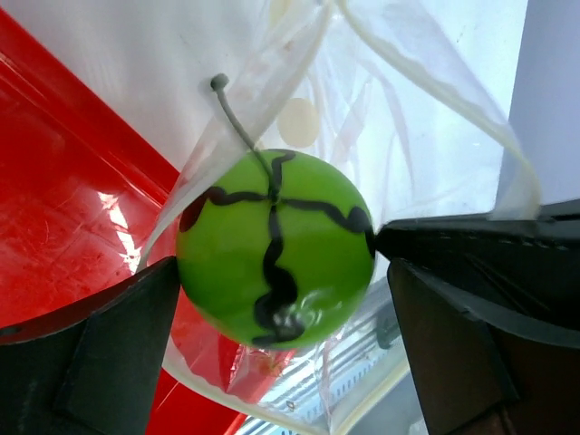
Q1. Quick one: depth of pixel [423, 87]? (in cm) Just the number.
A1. 42.5

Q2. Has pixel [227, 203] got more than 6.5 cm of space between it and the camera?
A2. Yes.

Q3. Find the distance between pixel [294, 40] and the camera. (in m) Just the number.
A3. 0.302

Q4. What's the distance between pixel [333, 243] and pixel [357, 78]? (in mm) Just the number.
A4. 285

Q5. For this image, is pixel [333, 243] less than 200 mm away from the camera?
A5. Yes.

